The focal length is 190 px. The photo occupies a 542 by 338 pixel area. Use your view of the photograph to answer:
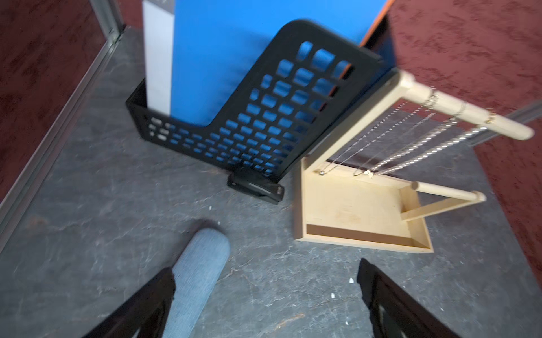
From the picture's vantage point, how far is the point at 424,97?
211mm

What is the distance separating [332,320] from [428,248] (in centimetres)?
25.4

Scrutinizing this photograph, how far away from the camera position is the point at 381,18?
0.188 m

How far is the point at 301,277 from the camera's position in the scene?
1.087ft

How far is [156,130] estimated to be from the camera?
0.309 metres

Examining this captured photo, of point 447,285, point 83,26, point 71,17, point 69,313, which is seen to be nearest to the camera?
point 69,313

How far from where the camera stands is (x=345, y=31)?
0.645 feet

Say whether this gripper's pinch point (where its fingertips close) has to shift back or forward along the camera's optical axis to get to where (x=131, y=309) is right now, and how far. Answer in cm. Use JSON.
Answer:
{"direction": "back", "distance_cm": 2.7}

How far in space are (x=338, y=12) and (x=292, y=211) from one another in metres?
0.292

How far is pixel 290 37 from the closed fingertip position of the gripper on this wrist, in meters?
0.156

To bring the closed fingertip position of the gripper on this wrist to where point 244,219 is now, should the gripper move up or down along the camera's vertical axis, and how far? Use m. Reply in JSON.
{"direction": "down", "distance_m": 0.035}

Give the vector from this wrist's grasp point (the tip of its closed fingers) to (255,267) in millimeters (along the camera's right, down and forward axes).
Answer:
(-22, 104, 219)

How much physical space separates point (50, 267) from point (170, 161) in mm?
192

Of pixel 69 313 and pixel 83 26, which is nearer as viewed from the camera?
pixel 69 313

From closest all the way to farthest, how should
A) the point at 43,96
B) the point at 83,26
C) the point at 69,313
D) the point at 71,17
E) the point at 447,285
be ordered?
the point at 69,313, the point at 43,96, the point at 71,17, the point at 83,26, the point at 447,285

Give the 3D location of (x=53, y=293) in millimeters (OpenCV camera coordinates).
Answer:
(-266, 145, 234)

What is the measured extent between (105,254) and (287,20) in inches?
14.24

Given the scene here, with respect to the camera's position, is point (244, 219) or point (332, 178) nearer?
point (244, 219)

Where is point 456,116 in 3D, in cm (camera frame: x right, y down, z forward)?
(23.3, -6.0, 23.6)

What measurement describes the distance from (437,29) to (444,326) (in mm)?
600

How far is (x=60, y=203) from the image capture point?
27.1 centimetres

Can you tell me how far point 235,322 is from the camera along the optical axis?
0.911 feet

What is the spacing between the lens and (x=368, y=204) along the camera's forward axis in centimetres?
43.8

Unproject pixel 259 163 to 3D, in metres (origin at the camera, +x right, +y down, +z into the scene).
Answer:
(-0.016, -0.007, 0.320)

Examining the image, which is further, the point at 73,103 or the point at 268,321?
the point at 73,103

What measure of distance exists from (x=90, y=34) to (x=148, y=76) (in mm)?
289

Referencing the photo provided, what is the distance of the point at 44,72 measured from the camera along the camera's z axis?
318 millimetres
